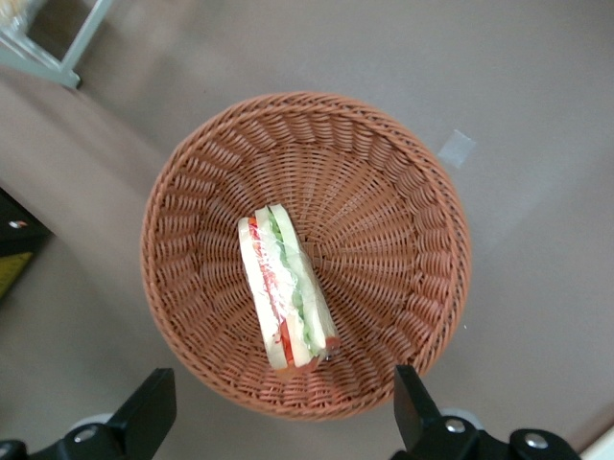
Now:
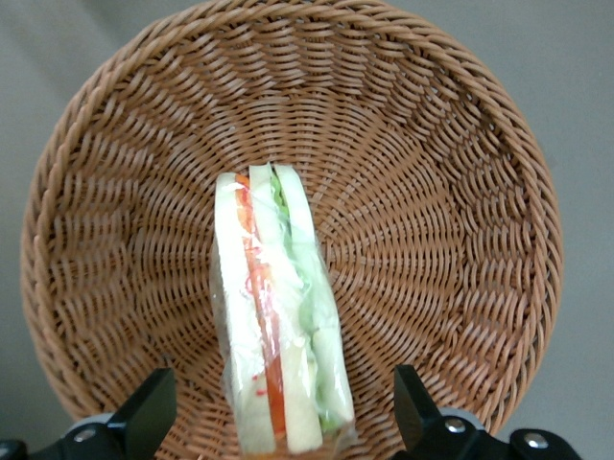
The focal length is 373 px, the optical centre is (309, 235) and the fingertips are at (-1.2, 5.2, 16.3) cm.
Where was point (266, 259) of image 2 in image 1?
[272, 270]
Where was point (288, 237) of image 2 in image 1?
[283, 253]
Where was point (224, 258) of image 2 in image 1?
[249, 273]
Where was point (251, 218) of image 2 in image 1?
[261, 247]
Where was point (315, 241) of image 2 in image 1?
[299, 251]
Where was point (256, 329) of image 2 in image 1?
[270, 310]
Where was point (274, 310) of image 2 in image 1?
[279, 299]
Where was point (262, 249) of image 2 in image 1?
[269, 264]
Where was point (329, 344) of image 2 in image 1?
[310, 311]
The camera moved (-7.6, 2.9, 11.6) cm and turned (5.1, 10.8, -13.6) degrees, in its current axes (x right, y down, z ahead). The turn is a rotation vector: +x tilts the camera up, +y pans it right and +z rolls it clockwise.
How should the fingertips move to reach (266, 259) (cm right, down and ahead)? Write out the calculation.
Match in image 1: (272, 270)
Lens distortion: small
Without the rotation = (272, 270) rotated by (-5.1, -10.8, 13.6) degrees = (187, 287)
Shift in x = 187 - 266 = -79 px
Pixels from centre = 187 - 309 = -122 px
Depth = (focal length × move right - pixels from centre × move ahead) / shift = (373 × (-7.6) - (-122) × 11.6) / (-79) = (-2834.8 - (-1415.2)) / (-79) = -1419.6 / (-79) = 18.0 cm
Right of the camera = (x - centre x) × depth / focal length = (266 - 309) × 18.0 / 373 = -2.1 cm
Down from the camera = (y - centre y) × depth / focal length = (259 - 235) × 18.0 / 373 = 1.2 cm
Offset = (right, down, depth) - fingertips = (-2.1, 1.2, 18.0) - (-1.2, 5.2, 16.3) = (-0.9, -4.0, 1.7) cm
Between the fingers? no
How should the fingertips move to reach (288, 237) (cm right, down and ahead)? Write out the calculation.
Match in image 1: (283, 253)
Lens distortion: small
Without the rotation = (283, 253) rotated by (-5.1, -10.8, 13.6) degrees = (203, 272)
Shift in x = 203 - 288 = -85 px
Pixels from centre = 203 - 309 = -106 px
Depth = (focal length × move right - pixels from centre × move ahead) / shift = (373 × (-7.6) - (-106) × 11.6) / (-85) = (-2834.8 - (-1229.6)) / (-85) = -1605.2 / (-85) = 18.9 cm
Right of the camera = (x - centre x) × depth / focal length = (288 - 309) × 18.9 / 373 = -1.1 cm
Down from the camera = (y - centre y) × depth / focal length = (237 - 235) × 18.9 / 373 = 0.1 cm
Offset = (right, down, depth) - fingertips = (-1.1, 0.1, 18.9) - (-1.2, 5.2, 16.3) = (0.1, -5.1, 2.6) cm
Between the fingers? no
